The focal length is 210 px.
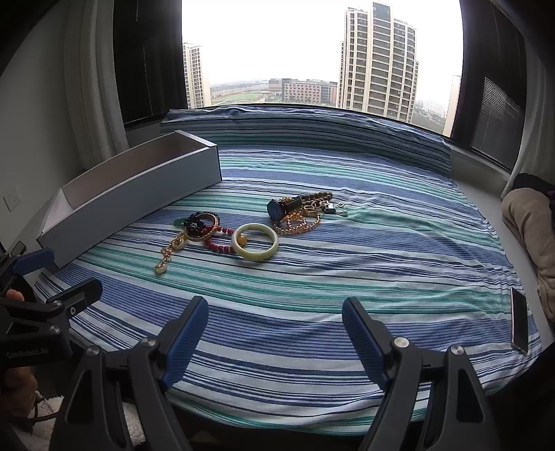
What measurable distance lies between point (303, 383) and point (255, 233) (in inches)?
10.10

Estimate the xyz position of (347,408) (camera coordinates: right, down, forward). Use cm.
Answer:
(7.6, 17.9, 16.3)

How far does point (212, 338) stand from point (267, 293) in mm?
97

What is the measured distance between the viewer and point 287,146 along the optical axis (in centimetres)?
70.0

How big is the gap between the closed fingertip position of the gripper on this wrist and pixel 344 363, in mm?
156

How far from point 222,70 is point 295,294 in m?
0.926

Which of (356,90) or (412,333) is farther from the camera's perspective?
(356,90)

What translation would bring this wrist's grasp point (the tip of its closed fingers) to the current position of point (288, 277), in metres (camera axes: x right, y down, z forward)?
(0.018, 0.019, 0.175)

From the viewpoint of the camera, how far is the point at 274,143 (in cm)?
70.8

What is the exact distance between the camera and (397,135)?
599mm

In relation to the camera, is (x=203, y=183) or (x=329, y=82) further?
(x=329, y=82)

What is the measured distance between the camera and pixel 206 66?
26.20 inches

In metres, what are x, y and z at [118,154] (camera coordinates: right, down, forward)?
(-0.504, -0.270, 0.508)

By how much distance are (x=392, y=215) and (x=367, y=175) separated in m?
0.194

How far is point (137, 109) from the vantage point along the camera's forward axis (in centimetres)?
78.6

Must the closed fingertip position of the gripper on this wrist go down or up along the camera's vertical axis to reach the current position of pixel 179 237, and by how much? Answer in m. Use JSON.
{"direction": "up", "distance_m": 0.038}

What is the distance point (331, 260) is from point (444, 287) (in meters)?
0.211

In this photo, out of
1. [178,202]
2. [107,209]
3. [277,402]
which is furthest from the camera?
[178,202]

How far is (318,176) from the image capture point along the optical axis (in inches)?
20.81

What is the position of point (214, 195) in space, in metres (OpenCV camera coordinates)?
(-0.139, -0.098, 0.467)

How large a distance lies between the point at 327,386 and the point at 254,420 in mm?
89

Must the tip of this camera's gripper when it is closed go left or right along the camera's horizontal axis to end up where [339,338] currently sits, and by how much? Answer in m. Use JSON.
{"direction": "right", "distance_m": 0.078}

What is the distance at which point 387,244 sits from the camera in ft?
1.146

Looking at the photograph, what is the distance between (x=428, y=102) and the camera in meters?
0.623

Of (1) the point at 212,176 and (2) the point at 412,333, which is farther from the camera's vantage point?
(1) the point at 212,176

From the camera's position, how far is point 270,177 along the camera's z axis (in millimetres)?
524

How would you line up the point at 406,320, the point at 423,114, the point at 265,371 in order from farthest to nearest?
the point at 423,114 > the point at 406,320 > the point at 265,371
